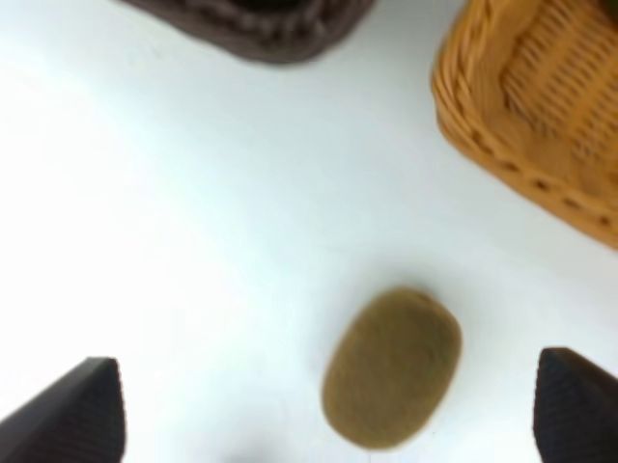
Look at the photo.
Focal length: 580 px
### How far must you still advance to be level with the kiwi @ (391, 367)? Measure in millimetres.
134mm

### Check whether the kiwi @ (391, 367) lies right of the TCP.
Yes

